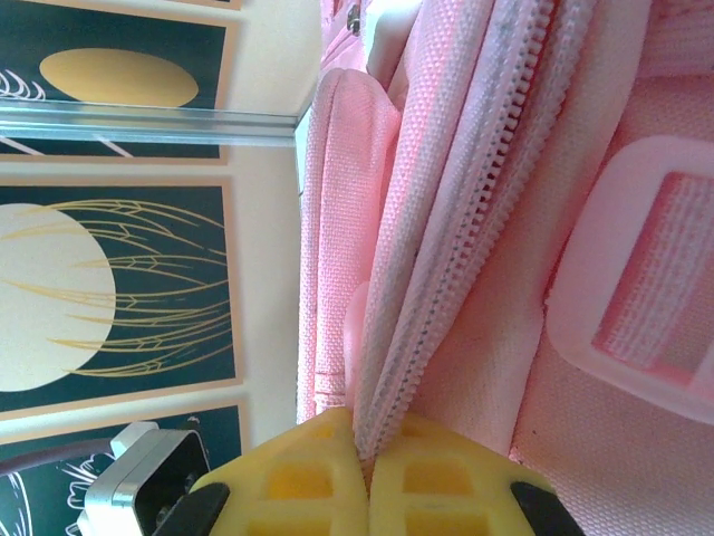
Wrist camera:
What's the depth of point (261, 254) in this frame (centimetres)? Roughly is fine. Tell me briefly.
71 cm from the camera.
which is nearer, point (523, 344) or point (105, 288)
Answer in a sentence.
That's point (523, 344).
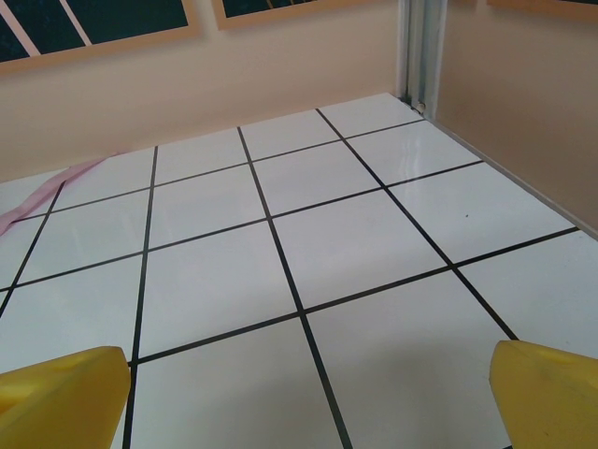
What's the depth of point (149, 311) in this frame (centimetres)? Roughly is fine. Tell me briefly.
24 cm from the camera.
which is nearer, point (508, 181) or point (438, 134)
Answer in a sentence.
That's point (508, 181).
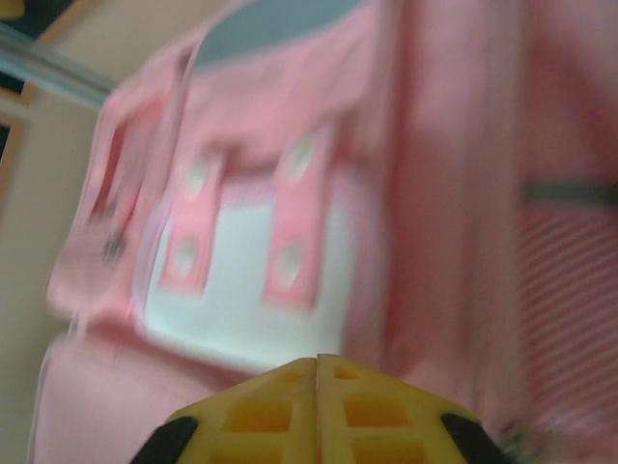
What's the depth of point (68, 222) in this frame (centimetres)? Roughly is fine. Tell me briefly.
54 cm from the camera.
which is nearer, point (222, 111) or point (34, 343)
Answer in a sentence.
That's point (222, 111).
